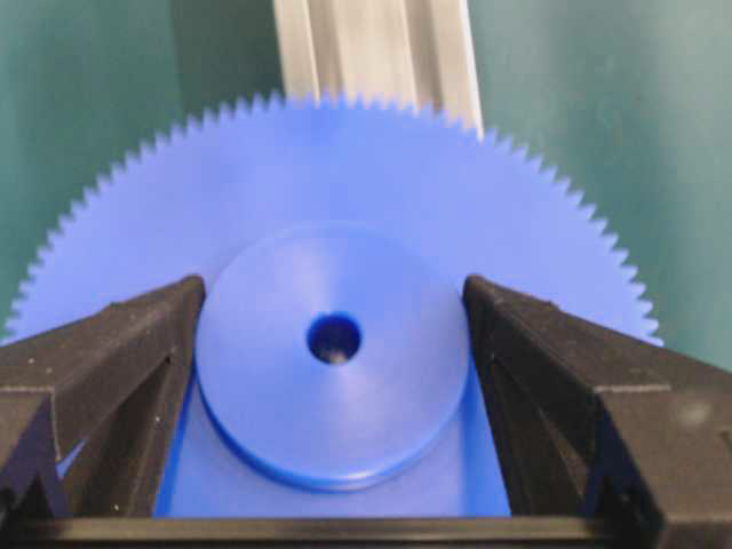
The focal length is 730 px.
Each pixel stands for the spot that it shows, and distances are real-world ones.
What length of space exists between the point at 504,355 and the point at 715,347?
15.7cm

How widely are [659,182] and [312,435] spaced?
6.83 inches

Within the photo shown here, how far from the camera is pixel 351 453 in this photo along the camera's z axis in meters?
0.120

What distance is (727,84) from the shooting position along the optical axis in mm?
233

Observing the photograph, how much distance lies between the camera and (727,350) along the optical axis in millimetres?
246

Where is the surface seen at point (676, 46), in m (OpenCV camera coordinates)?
(0.105, -0.072, 0.234)

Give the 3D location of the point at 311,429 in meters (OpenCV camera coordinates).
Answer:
(-0.007, 0.026, 0.120)

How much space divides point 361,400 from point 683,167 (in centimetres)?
16.9

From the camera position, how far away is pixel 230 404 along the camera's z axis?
141 mm

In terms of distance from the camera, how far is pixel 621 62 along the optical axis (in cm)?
23.8

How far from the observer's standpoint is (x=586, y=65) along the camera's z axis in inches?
9.43

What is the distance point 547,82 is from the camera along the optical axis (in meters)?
0.242

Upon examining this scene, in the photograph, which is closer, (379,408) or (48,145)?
(379,408)

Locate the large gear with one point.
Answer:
(343, 207)

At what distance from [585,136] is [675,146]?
2.9 centimetres

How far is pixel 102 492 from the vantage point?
0.384 ft

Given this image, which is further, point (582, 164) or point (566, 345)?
point (582, 164)

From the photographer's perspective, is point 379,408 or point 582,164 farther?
point 582,164
